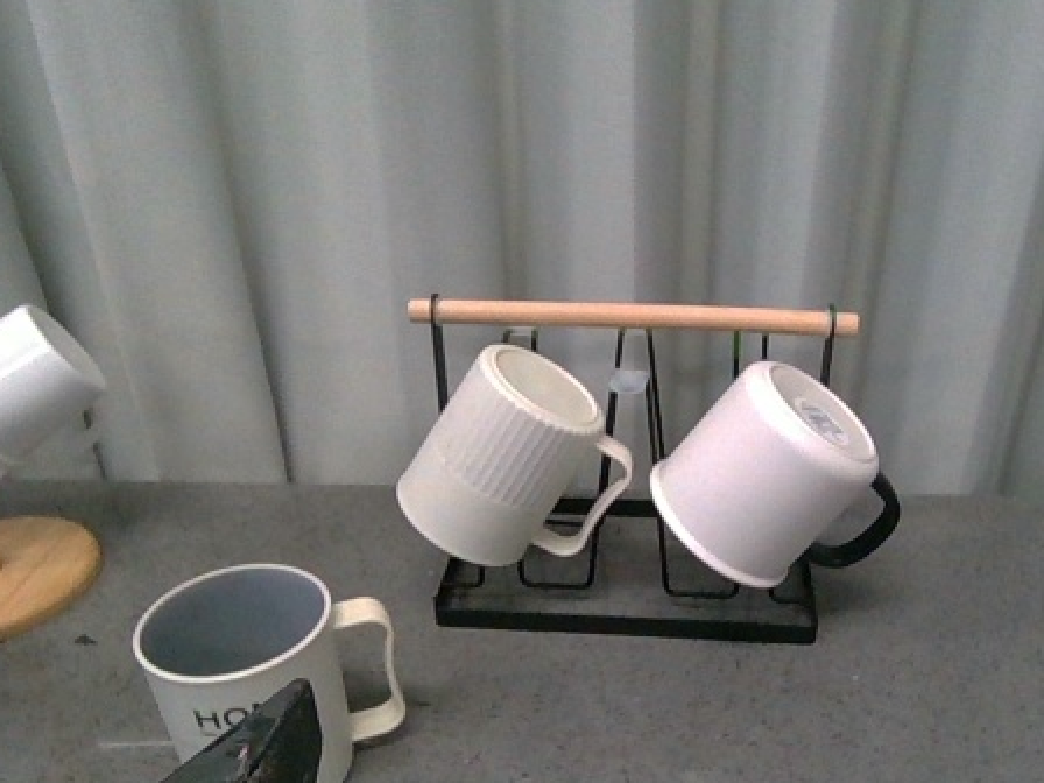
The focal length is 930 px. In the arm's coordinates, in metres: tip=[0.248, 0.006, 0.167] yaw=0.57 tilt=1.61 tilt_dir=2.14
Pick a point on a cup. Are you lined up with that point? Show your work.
Cup: at (236, 635)
Going straight down, the gripper lands: below the picture
Gap right in the picture ≈ -0.193 m
Gap up in the picture ≈ 0.283 m
Picture right, in the arm's axes = (cos(yaw), sin(yaw)) = (cos(0.57), sin(0.57)) = (0.842, 0.540)
Picture up, in the arm's axes = (-sin(yaw), cos(yaw)) = (-0.540, 0.842)
Move = gap right * picture right + gap up * picture up = -0.193 * (0.842, 0.540) + 0.283 * (-0.540, 0.842) = (-0.315, 0.134) m
Target = tip + move = (0.248, 0.006) + (-0.315, 0.134) = (-0.067, 0.140) m
Length of the move = sqrt((-0.315)^2 + 0.134^2) = 0.342 m
Lined up (within 0.02 m)? 0.342 >= 0.02, so no
